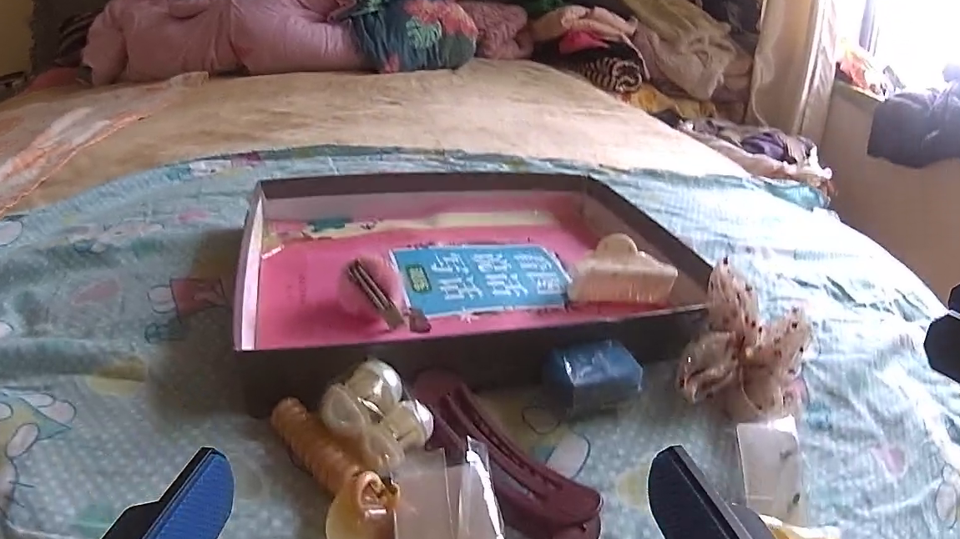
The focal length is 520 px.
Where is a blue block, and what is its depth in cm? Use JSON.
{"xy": [592, 371], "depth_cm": 24.2}
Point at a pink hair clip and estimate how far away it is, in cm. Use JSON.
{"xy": [367, 296], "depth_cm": 29.1}
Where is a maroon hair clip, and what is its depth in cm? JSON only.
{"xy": [514, 467], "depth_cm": 21.1}
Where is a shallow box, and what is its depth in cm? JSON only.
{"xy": [479, 358], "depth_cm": 24.7}
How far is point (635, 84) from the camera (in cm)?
156.3
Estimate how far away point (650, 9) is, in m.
1.653
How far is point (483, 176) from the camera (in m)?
0.441
